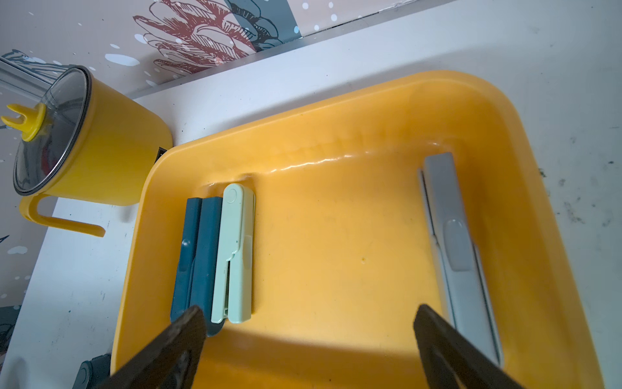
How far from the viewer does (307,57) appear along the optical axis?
0.993 feet

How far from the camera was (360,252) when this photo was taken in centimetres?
21.1

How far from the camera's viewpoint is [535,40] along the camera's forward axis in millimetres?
198

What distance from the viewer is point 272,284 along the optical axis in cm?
24.0

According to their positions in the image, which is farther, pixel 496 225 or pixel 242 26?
pixel 242 26

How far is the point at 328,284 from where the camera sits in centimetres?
21.6

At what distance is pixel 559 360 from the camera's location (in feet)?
0.368

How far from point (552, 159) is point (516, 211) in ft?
0.287

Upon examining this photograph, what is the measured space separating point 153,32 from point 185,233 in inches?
13.30

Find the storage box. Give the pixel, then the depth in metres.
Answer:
(370, 111), 0.184 metres

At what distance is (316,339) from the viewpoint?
8.23 inches

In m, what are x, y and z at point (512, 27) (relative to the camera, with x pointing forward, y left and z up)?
(0.208, -0.195, 0.147)

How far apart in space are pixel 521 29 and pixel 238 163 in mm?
312

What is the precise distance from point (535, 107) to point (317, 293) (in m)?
0.249

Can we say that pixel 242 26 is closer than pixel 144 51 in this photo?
Yes

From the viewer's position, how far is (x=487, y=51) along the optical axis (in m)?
0.212

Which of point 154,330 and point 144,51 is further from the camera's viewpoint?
point 144,51

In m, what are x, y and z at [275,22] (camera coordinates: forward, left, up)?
(0.330, 0.052, 0.239)
